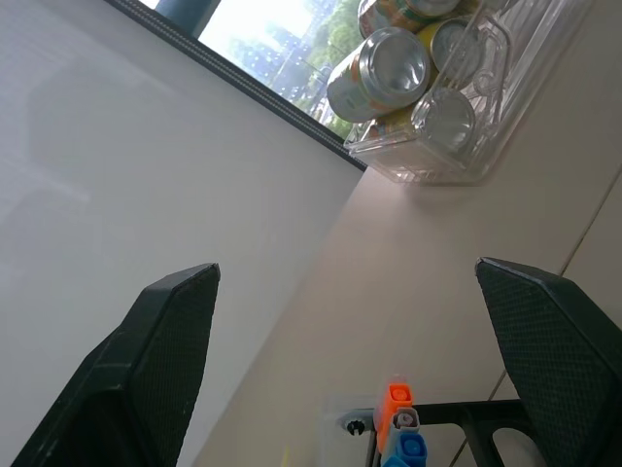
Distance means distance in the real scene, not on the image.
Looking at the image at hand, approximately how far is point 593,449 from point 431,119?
0.884ft

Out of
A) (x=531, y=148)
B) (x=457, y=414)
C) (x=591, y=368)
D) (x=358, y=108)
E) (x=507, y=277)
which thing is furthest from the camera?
(x=358, y=108)

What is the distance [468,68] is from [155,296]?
269mm

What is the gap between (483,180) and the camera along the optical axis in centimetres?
29.6

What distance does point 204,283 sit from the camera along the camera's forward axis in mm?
90

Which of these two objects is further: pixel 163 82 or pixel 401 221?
pixel 163 82

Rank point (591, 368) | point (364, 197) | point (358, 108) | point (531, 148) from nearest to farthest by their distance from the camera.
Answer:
point (591, 368)
point (531, 148)
point (358, 108)
point (364, 197)

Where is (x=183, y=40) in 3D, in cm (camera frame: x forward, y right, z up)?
(58.5, -19.8, 29.8)

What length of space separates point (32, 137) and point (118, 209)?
15.2cm

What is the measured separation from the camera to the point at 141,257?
569 millimetres

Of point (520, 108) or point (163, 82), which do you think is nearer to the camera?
point (520, 108)

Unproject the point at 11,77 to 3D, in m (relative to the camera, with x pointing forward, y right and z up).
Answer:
(0.529, -0.421, 0.219)

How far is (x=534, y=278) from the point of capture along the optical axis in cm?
7.8

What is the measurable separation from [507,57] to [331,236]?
331 millimetres

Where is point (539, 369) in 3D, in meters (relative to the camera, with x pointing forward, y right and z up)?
(0.076, 0.045, -0.027)

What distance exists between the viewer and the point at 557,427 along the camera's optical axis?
0.071 m

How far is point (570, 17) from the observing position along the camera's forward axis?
0.284m

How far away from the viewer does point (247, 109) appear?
0.620 metres

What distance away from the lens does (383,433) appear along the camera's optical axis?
14.2 cm

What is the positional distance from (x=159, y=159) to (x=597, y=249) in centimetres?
55.3

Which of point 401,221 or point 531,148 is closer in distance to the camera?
point 531,148

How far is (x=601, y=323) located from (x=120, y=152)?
24.23 inches

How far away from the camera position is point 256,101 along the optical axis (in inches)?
24.70
